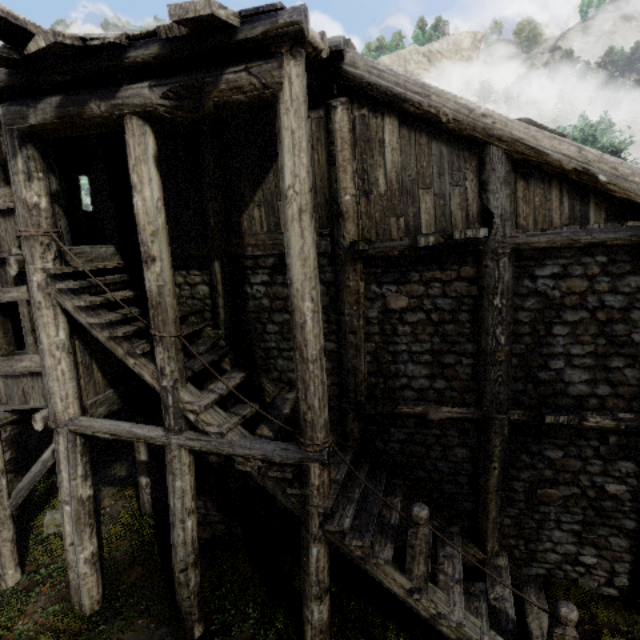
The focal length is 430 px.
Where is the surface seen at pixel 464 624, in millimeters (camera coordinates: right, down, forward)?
(1972, 4198, 5780)

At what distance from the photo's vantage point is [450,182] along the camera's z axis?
7.14m

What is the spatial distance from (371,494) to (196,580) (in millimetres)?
3467

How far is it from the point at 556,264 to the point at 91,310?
7.41 m

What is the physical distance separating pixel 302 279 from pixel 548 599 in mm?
7042

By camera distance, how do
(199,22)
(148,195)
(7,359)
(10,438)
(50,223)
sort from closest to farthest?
(199,22) < (148,195) < (50,223) < (7,359) < (10,438)

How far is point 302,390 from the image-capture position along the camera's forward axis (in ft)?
19.4

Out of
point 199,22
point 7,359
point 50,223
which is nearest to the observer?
point 199,22

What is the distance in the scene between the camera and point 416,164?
7.21 metres

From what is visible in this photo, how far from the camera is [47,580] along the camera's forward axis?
28.4 ft

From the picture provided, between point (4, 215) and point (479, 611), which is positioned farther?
point (4, 215)

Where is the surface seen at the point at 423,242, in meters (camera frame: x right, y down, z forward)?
(1.55, -1.17, 6.75)

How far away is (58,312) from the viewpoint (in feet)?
22.7

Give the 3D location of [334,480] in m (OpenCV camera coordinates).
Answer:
(0.21, 2.61, 6.79)

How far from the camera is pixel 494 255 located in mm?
6991

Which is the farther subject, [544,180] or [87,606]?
[87,606]

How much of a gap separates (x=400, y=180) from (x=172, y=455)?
229 inches

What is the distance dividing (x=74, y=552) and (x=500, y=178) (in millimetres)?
9883

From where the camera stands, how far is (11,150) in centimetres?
640

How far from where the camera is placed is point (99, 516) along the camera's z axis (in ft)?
34.6

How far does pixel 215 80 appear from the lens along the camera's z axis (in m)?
5.43

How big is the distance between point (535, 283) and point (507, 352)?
1168mm

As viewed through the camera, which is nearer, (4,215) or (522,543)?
(4,215)
